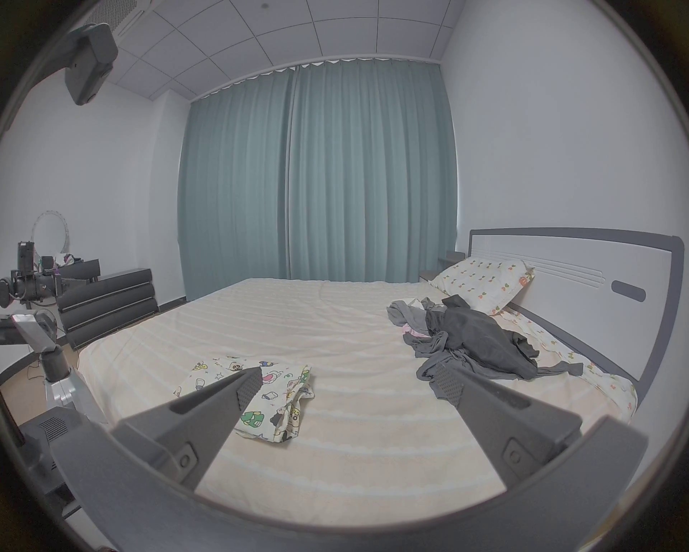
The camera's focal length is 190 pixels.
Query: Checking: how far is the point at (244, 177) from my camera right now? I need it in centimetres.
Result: roughly 173 centimeters
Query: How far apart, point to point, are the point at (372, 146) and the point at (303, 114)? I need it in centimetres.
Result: roughly 81 centimeters
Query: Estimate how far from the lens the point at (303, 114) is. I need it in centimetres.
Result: roughly 152 centimeters
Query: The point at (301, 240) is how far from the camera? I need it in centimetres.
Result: roughly 180 centimeters
